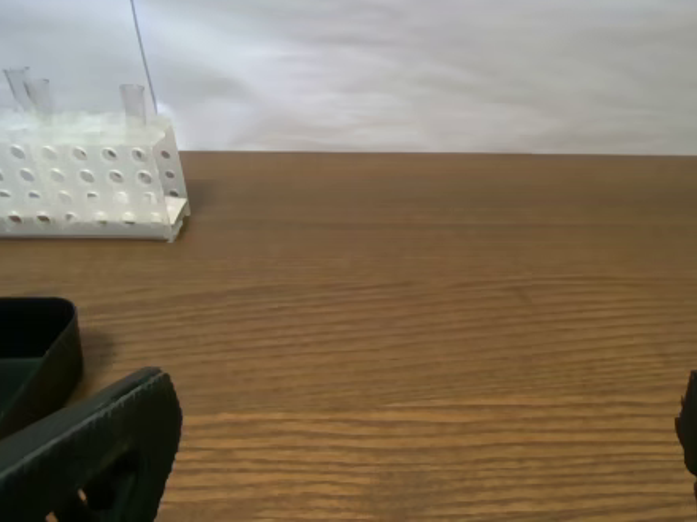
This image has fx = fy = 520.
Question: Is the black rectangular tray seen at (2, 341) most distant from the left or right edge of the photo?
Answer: right

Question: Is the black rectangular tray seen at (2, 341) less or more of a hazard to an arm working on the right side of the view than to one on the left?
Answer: less

